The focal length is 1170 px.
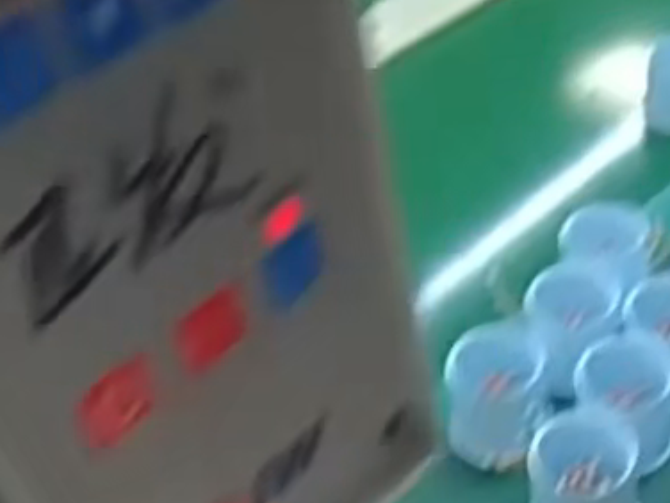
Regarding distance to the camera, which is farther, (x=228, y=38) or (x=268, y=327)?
(x=268, y=327)

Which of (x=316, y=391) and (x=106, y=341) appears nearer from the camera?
(x=106, y=341)

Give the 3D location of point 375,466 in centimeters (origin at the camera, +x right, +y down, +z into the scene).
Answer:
(0.8, 4.4, 24.0)

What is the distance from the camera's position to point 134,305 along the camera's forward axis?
0.587ft

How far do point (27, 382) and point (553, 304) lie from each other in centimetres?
52.1

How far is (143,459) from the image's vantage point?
0.634ft

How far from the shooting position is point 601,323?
25.63 inches

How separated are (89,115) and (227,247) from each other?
36 mm

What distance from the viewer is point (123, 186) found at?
0.169 m

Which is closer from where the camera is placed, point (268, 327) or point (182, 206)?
point (182, 206)

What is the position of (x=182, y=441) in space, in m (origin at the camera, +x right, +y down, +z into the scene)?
(-0.025, 0.031, 0.198)

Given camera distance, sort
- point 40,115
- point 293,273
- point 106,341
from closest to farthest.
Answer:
point 40,115 < point 106,341 < point 293,273

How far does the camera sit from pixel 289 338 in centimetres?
20.8

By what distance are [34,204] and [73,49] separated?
0.021 m

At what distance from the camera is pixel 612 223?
28.12 inches

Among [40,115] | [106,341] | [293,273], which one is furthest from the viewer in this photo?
[293,273]

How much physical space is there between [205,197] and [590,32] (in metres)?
2.196

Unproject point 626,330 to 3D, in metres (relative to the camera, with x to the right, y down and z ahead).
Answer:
(0.164, 0.045, 0.647)

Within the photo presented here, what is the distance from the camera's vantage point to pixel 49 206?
0.162 meters

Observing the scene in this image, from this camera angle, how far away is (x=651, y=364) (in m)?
0.605

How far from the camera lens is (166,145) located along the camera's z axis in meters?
0.172

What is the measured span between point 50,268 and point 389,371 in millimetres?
88
